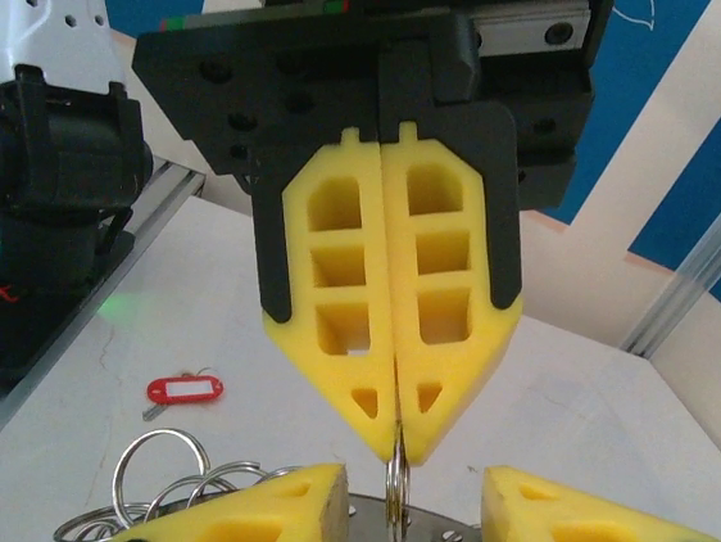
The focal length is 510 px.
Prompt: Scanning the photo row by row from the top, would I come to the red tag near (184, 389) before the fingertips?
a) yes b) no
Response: a

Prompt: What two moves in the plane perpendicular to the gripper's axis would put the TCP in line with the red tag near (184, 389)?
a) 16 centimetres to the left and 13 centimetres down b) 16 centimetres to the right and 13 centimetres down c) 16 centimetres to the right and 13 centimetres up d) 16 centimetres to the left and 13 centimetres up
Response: a

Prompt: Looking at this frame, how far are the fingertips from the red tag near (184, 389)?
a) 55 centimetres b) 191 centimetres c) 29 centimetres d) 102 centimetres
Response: c

